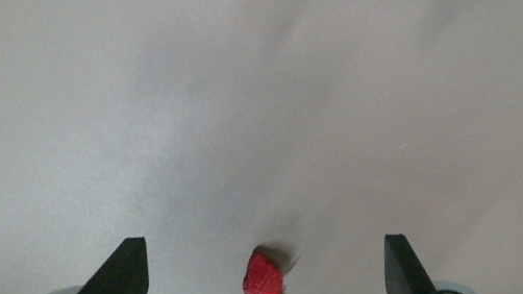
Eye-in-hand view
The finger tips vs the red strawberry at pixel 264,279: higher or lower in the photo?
The finger tips are higher in the photo.
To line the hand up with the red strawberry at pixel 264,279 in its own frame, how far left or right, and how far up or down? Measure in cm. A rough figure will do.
Shift 1 centimeter left and 9 centimeters down.
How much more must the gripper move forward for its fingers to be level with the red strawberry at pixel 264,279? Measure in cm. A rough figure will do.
12 centimeters ahead.
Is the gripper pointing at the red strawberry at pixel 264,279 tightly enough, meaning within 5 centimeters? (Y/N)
N
